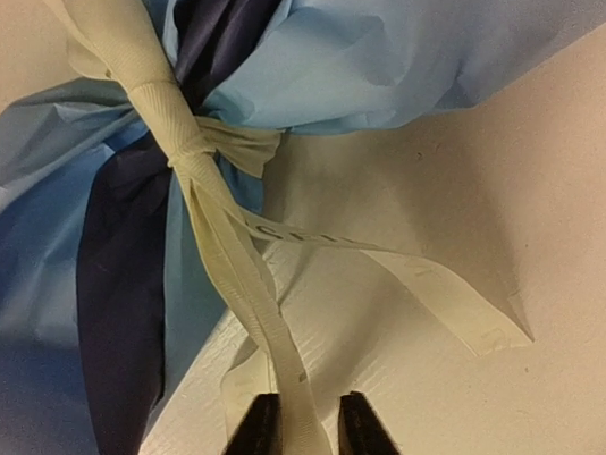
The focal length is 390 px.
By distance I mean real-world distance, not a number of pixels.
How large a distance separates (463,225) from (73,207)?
0.477ft

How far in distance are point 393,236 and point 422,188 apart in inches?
0.89

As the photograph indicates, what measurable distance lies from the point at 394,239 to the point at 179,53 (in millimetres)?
108

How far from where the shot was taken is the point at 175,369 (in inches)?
4.08

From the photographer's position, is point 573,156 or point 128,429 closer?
point 128,429

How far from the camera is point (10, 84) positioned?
152 mm

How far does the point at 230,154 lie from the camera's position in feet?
0.342

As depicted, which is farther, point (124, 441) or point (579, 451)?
point (579, 451)

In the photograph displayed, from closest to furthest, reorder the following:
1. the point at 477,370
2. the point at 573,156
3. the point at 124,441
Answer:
1. the point at 124,441
2. the point at 573,156
3. the point at 477,370

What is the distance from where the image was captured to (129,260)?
0.317 feet

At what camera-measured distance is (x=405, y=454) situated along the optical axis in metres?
0.175

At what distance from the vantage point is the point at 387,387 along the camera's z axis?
168 mm

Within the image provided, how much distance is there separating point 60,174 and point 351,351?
0.133 metres

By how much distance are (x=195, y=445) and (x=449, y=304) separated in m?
0.147

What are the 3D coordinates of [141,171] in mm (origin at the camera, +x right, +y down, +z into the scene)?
(-44, -15, 99)

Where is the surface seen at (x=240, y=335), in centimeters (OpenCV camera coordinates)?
(-2.8, 4.8, 16.7)

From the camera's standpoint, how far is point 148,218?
103 mm

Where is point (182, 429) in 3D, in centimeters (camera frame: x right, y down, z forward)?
(-6.3, 10.6, 18.0)

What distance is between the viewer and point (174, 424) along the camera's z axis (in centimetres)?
17.9

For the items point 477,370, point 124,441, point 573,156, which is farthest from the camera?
point 477,370

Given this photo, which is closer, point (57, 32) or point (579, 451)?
point (57, 32)

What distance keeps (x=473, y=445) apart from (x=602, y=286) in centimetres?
10.5

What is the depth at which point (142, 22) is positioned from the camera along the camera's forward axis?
8.4 centimetres
